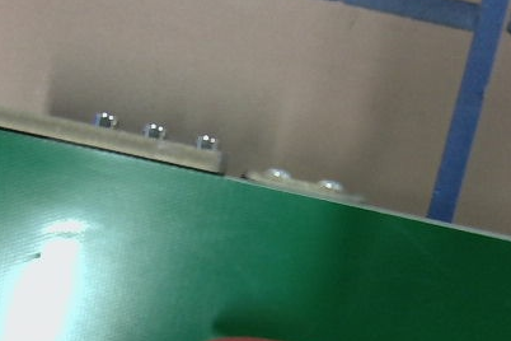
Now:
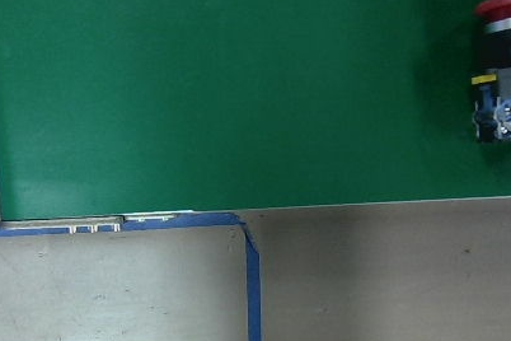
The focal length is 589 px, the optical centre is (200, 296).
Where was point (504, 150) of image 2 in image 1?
out of view
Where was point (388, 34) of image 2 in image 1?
out of view
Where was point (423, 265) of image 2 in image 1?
out of view
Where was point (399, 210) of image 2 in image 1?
out of view
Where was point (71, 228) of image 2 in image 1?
out of view
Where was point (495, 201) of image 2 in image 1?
out of view
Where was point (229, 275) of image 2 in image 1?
out of view
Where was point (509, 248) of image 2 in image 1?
out of view
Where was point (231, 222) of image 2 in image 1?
out of view
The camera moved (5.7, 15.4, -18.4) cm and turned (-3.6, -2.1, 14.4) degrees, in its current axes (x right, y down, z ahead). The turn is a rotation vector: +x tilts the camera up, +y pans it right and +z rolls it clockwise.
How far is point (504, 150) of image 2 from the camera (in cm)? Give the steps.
In image 1: out of view, so can't triangulate
Estimated depth ≈ 35.7 cm
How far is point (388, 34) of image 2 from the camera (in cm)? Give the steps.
In image 1: out of view, so can't triangulate
Estimated depth ≈ 34.7 cm
